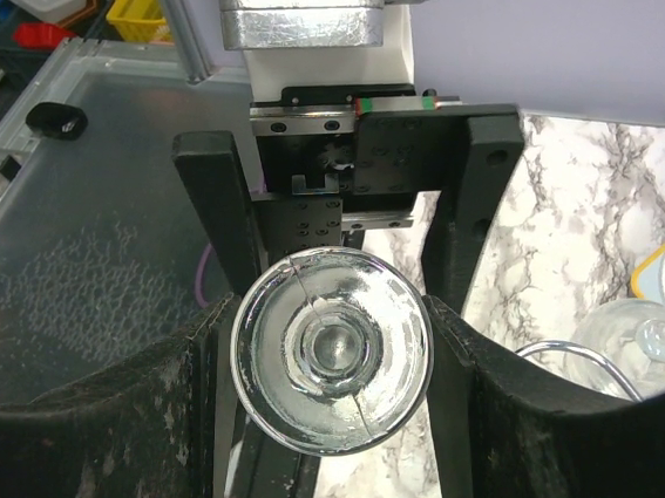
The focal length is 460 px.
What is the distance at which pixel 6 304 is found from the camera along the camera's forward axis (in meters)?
0.594

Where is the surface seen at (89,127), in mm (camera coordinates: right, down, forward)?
(-391, -197, 750)

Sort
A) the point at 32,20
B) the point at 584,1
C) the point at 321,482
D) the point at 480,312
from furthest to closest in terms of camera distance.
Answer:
the point at 32,20 → the point at 584,1 → the point at 480,312 → the point at 321,482

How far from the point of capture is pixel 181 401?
0.288 ft

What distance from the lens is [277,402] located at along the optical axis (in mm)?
122

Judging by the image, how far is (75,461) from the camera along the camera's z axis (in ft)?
0.184

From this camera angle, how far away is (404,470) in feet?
1.508

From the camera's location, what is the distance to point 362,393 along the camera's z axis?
121 mm

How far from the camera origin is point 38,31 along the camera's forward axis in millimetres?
1913

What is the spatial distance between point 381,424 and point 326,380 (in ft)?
0.060

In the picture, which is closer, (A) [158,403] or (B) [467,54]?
(A) [158,403]

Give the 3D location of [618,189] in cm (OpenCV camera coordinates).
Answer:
(39.2, -8.2, 61.0)

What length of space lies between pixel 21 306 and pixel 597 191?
0.771 meters

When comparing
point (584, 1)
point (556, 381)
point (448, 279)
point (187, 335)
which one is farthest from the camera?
point (584, 1)

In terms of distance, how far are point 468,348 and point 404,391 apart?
0.032 meters

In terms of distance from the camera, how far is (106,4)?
199.3 cm

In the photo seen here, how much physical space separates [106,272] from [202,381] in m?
0.572

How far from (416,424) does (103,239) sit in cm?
47.1

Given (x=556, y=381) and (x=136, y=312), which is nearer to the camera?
(x=556, y=381)

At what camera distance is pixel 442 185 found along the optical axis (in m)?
0.195

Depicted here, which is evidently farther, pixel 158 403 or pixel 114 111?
pixel 114 111

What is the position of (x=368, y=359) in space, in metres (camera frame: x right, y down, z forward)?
(0.010, 0.030, 0.123)
